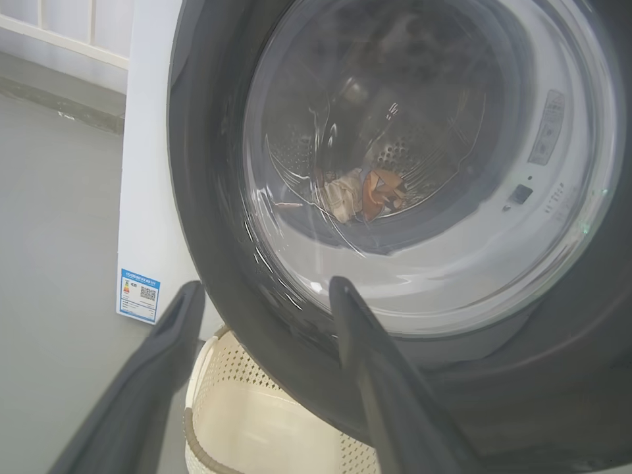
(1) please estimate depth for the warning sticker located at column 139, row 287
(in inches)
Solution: 21.1 in
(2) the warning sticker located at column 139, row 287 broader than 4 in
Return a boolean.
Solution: False
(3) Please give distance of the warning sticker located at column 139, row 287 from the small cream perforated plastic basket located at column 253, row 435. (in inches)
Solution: 12.1 in
